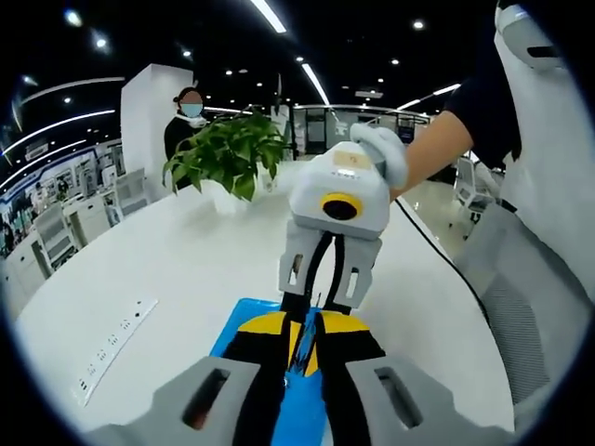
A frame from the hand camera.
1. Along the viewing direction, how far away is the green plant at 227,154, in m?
0.478 m
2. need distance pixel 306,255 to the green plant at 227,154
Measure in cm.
43.0 cm
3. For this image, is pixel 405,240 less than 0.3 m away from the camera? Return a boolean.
false
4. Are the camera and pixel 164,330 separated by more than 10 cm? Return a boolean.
true
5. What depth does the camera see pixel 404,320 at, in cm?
23.5 cm
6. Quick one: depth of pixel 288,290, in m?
0.151 m
